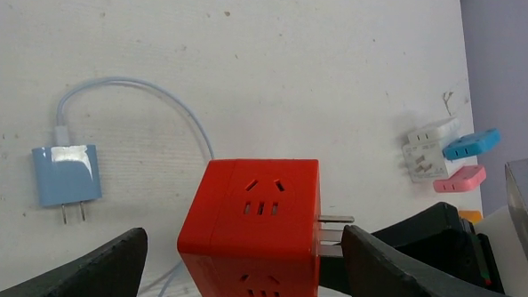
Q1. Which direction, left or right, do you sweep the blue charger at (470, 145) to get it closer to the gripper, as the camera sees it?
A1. Left.

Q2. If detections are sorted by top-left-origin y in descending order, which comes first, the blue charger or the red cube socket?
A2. The red cube socket.

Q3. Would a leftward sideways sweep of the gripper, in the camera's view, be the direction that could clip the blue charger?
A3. No.

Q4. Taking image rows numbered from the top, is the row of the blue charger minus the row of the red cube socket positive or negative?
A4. Negative.

